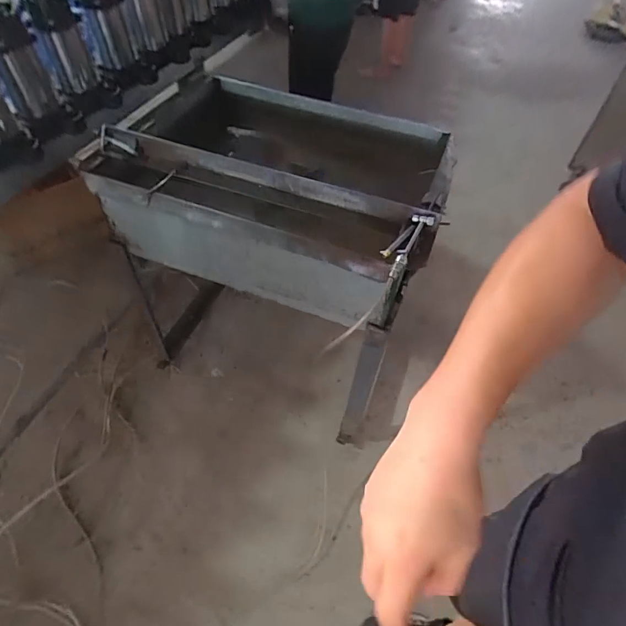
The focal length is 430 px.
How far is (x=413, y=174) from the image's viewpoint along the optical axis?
1251mm

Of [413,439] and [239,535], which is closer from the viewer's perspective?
[413,439]

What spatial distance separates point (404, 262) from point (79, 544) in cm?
119.2

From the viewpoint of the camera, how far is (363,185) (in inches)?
50.82

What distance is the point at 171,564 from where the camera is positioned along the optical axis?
1203 mm

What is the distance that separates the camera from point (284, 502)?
1303 mm

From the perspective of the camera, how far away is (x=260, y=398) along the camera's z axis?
4.956 ft

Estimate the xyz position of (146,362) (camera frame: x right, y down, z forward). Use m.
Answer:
(-0.604, 0.179, 1.545)

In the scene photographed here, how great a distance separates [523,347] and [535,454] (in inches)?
54.48

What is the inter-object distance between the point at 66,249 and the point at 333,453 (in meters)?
1.476

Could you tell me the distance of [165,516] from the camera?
1275mm

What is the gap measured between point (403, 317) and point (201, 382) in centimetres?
78.6

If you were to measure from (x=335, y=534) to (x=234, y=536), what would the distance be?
0.297m

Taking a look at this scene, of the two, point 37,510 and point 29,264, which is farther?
point 29,264

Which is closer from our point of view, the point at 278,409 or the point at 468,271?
the point at 278,409

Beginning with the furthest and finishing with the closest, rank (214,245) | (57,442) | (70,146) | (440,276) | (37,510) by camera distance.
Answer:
(440,276), (57,442), (37,510), (70,146), (214,245)

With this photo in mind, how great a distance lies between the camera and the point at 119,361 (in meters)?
1.520

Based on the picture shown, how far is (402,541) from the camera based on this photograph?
295 millimetres

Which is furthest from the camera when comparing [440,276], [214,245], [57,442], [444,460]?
[440,276]

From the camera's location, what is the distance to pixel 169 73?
1.371 metres

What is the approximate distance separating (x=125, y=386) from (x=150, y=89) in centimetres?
95.5

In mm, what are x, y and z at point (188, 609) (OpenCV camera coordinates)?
(-330, 788, 1132)

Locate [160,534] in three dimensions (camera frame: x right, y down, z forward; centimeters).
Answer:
(-44.5, 64.8, 124.7)
